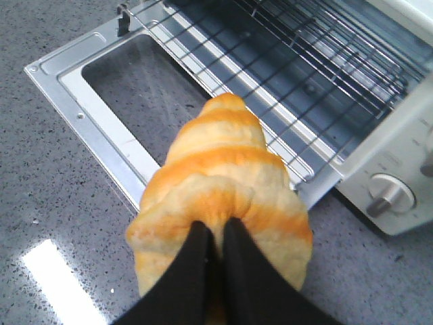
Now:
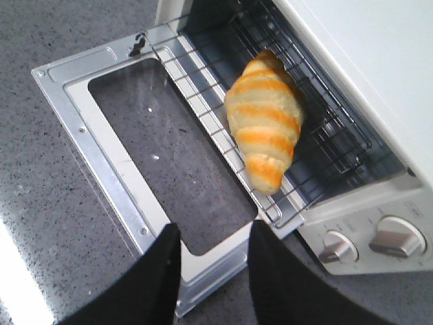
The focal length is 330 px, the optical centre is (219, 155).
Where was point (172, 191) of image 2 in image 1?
hidden
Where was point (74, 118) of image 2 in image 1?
[71, 106]
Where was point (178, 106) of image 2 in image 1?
[182, 82]
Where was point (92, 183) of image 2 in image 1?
[102, 173]
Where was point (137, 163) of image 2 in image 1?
[146, 146]
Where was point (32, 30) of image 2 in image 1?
[27, 36]
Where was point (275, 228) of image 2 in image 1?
[307, 187]
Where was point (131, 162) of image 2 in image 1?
[137, 144]
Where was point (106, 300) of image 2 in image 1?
on the gripper
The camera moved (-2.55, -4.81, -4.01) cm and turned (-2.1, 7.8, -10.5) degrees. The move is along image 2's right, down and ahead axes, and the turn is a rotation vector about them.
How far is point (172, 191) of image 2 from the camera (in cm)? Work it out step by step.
Same point in image 1: hidden, so can't triangulate
Estimated depth ≈ 37.3 cm
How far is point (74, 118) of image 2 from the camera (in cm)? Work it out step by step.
Same point in image 1: (71, 106)
Lens distortion: small
With the camera's turn undone = (71, 106) rotated by (2.1, -7.8, 10.5) degrees = (26, 57)
Disparity in y = 57 - 118 = -61 px
Pixels from centre = 57 - 155 = -98 px
Depth = (focal length · move down - pixels from centre · move ahead) / disparity = (330 · (-4.81) - (-98) · (-4.01)) / (-61) = (-1587.3 - 392.98) / (-61) = -1980.28 / (-61) = 32.5 cm
